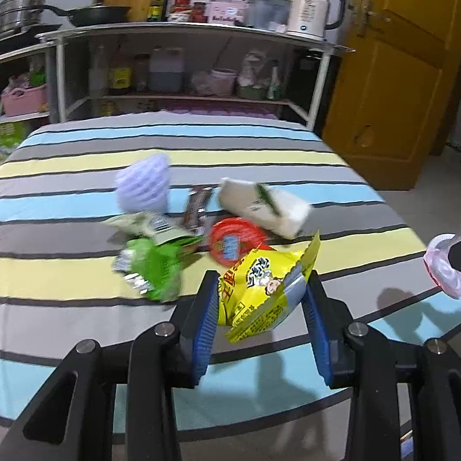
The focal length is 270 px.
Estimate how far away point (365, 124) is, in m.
1.23
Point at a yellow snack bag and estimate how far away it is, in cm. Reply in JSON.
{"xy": [261, 288], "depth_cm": 10.8}
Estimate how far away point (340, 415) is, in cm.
13.1
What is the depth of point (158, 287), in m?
0.18
